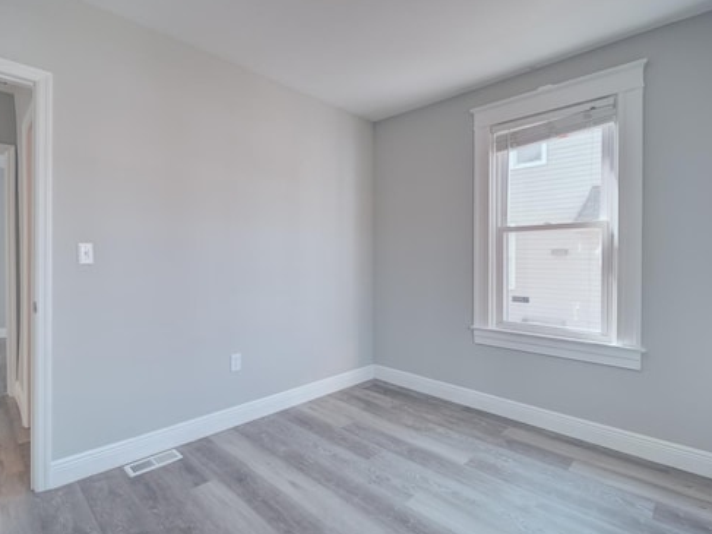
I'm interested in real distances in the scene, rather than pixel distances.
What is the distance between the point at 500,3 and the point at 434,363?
270 centimetres

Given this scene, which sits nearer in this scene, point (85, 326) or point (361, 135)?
point (85, 326)

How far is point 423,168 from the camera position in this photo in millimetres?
3580

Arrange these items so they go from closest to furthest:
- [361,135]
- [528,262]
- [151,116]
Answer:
[151,116] < [528,262] < [361,135]

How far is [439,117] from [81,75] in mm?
2710

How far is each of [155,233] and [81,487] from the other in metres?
1.46

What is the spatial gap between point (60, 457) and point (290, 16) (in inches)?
109

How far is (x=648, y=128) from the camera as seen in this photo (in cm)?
250

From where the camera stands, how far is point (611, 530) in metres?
1.88

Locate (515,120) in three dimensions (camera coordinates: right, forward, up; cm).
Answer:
(119, 301, 112)

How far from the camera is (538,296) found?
3.00 meters

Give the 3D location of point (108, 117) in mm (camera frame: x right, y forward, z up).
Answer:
(-1449, 2088, 874)

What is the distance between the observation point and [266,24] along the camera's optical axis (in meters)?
2.23

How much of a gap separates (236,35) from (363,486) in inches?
110

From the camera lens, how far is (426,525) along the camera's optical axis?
1.83 metres

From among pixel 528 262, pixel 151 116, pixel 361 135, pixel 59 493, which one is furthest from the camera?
pixel 361 135

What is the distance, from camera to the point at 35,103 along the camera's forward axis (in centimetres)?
184

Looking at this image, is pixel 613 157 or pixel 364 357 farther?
pixel 364 357

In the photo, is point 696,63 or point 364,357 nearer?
point 696,63

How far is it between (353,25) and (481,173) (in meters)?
1.53

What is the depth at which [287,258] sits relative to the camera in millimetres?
3153

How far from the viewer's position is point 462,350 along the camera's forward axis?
3.36 metres

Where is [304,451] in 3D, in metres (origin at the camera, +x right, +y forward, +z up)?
(-0.34, 2.46, -1.19)
